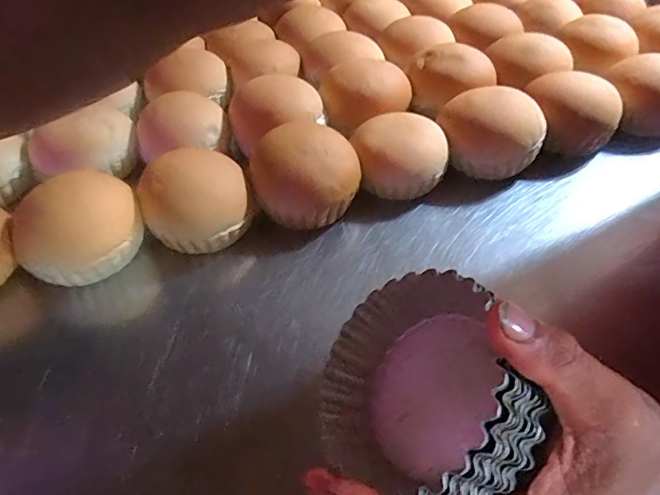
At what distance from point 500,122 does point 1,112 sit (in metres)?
0.370

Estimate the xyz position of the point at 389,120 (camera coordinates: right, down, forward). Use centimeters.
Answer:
(5.3, -11.4, 44.5)

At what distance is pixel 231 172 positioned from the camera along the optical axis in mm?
400

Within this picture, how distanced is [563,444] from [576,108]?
1.241 ft

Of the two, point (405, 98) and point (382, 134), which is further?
point (405, 98)

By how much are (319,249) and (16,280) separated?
9.21 inches

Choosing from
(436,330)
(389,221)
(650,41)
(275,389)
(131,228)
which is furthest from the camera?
(650,41)

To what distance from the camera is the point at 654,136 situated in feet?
1.596

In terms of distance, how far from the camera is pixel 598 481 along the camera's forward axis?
0.623 feet

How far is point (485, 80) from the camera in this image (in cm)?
49.3

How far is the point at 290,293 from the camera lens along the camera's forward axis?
0.364 m

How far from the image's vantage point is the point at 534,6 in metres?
0.640

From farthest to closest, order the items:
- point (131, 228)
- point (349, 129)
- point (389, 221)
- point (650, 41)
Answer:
point (650, 41) > point (349, 129) > point (389, 221) > point (131, 228)

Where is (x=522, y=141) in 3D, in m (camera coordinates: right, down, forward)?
(0.165, -0.091, 0.427)

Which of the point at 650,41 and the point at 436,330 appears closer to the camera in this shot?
the point at 436,330

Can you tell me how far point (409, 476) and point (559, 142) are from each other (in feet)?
1.196

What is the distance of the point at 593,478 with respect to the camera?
0.190 meters

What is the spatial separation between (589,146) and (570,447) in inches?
13.87

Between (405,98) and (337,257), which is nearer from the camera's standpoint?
(337,257)

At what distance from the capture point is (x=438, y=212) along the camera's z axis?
426 mm

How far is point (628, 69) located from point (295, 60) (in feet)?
1.129

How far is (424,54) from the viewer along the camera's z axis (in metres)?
0.510

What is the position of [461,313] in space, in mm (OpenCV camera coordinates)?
(65, 32, 244)
